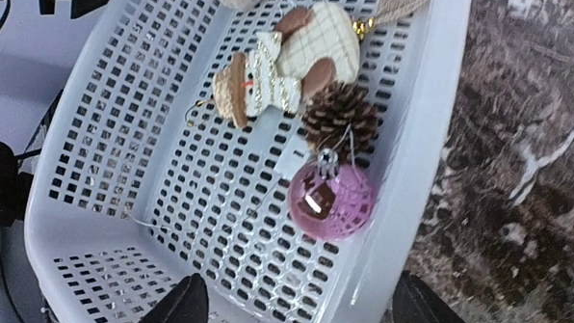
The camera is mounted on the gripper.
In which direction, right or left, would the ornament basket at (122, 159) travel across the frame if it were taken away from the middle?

Left

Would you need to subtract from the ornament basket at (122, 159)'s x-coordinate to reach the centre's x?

No

